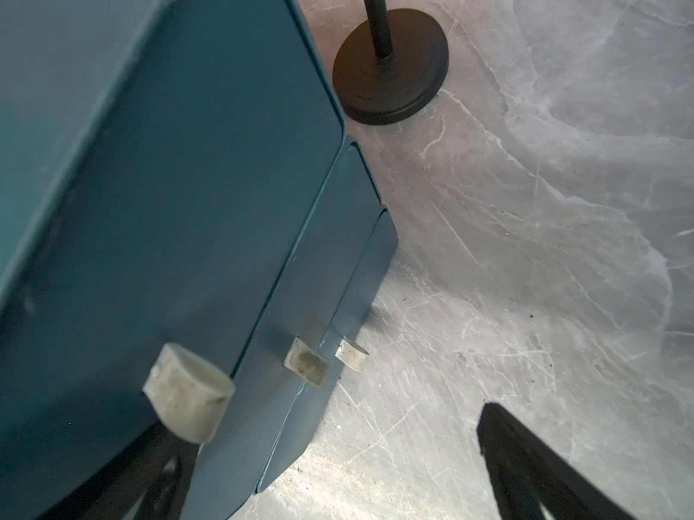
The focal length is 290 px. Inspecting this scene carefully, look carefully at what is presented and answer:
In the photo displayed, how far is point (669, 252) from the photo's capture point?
0.672 ft

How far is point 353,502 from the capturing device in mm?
230

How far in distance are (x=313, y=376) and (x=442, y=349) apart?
0.123 meters

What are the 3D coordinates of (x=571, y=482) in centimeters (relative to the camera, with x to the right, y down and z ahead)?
(4.8, 4.4, 6.5)

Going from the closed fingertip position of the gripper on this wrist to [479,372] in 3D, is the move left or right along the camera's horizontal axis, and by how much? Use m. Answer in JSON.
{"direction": "right", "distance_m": 0.101}

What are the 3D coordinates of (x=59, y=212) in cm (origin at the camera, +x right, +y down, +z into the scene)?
(-5.2, -0.8, 5.1)

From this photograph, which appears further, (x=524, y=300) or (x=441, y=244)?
(x=441, y=244)

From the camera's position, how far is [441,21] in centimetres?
29.5

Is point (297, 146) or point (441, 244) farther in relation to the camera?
point (441, 244)

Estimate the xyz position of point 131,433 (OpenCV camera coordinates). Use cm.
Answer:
(-5.8, 4.3, 7.7)

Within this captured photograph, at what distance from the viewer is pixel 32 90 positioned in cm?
5.5

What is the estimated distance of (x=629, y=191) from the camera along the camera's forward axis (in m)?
0.218

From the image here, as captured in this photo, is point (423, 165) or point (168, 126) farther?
point (423, 165)

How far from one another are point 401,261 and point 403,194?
0.059 m

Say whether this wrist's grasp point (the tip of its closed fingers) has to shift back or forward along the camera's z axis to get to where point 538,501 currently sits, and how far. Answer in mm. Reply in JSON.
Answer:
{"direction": "back", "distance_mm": 23}

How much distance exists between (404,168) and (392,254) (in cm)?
8.0

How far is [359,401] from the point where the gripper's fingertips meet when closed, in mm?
160

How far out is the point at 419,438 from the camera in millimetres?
226

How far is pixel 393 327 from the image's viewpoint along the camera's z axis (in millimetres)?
248

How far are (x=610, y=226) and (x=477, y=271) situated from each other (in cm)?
9.4

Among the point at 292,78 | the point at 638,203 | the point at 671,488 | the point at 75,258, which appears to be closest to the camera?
the point at 75,258

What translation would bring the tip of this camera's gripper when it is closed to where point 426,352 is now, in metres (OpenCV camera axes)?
(0.066, 0.020, 0.140)

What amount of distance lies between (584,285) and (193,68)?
0.854 feet

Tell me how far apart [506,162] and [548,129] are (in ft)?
0.130

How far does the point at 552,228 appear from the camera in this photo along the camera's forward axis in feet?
0.748

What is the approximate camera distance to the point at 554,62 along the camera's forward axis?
0.834ft

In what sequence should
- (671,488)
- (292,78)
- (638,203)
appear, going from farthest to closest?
(638,203) > (671,488) > (292,78)
